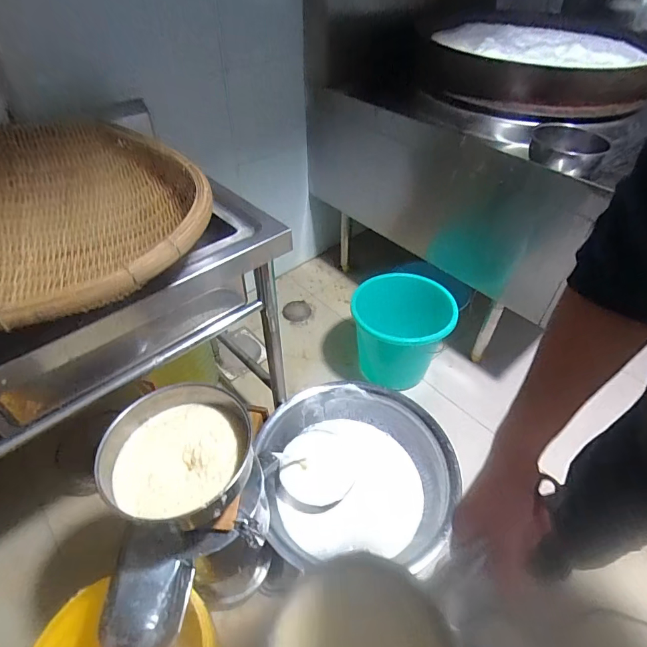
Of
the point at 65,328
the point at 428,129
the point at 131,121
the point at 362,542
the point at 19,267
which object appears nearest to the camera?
the point at 65,328

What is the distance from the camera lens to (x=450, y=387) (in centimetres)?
155.1

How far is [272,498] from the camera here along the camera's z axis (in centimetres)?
120.3

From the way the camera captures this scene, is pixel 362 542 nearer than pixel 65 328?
No

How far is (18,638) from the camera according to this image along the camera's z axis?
0.970m

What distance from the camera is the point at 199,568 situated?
0.780m

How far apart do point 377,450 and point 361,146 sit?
3.376 ft

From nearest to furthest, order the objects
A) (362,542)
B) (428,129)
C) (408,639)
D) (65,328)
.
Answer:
(408,639) < (65,328) < (362,542) < (428,129)

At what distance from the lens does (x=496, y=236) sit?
1.242 m

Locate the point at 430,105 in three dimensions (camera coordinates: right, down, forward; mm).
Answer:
(320, -655, 1243)

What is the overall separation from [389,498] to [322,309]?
86.5cm

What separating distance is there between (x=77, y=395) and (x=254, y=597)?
666 millimetres

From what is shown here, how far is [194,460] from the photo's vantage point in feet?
2.404

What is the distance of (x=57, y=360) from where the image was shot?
0.631 m

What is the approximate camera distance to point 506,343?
1.499 meters

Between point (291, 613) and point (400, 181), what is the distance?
56.63 inches

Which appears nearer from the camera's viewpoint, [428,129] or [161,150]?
[161,150]

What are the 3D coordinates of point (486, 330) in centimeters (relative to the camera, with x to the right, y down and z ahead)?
(57.0, 2.5, 145.2)

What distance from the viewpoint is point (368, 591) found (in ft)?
1.485

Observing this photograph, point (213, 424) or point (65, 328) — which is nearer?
point (65, 328)

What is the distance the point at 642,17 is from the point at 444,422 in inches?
59.21

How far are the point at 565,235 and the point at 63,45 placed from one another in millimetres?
1415

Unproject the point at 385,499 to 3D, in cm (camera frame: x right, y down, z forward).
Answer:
(18.1, 51.1, 120.2)
